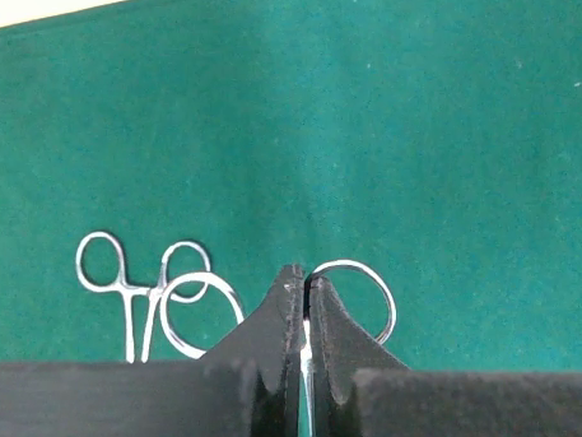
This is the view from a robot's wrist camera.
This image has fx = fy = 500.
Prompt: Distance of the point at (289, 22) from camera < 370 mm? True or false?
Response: true

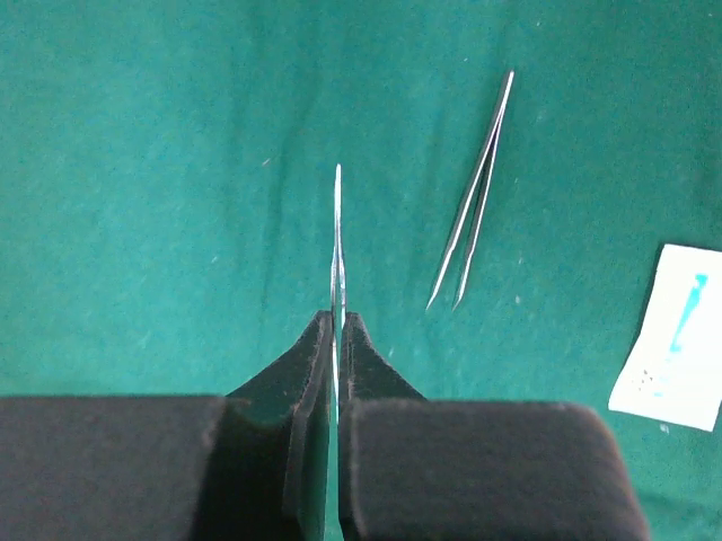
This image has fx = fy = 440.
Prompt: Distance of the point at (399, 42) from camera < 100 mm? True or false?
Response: false

